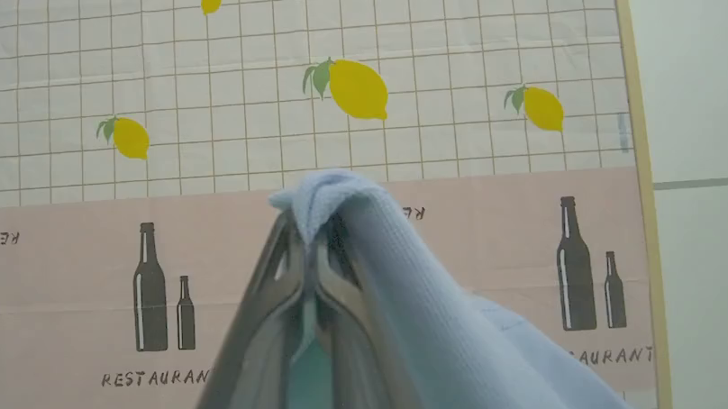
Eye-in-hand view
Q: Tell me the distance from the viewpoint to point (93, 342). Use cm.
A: 57.5
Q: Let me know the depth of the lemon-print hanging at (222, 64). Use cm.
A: 61.3
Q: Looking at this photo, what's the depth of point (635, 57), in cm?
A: 67.9
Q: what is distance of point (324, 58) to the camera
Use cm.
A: 63.0
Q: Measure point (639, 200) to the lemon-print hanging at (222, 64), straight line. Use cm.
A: 62.0
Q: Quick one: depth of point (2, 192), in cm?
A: 56.8
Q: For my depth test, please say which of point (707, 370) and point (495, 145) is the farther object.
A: point (707, 370)
